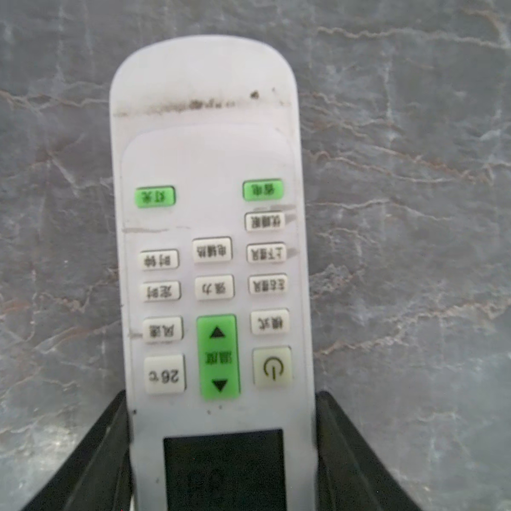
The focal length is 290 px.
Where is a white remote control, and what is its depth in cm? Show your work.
Pixel: (205, 128)
Opposite edges: (120, 281), (307, 270)
Span in the image = √((307 - 120)² + (281 - 270)²) = 187 px
True span ≈ 5.4 cm
Distance from the camera = focal length × true span / span in the image = 290 × 5.4 / 187 = 8.4 cm
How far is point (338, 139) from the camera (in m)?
0.102
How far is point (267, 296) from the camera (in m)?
0.082
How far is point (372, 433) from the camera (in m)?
0.102
